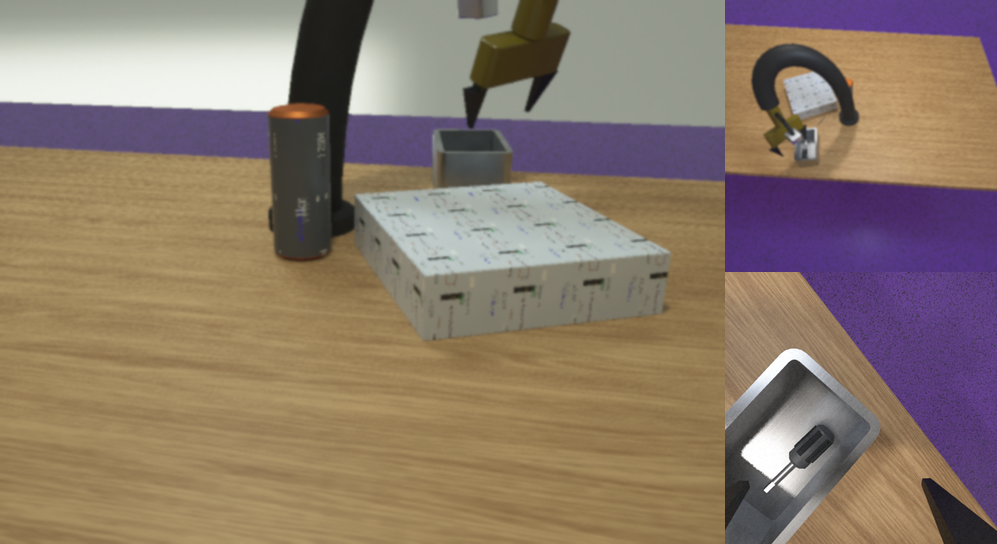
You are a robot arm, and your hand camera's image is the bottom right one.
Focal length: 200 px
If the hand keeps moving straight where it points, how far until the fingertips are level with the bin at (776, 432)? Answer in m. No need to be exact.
about 0.07 metres
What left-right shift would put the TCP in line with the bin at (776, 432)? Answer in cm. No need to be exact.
left 6 centimetres
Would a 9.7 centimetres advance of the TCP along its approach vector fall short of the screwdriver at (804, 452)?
no
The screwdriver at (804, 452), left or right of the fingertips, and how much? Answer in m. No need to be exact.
left 0.03 metres
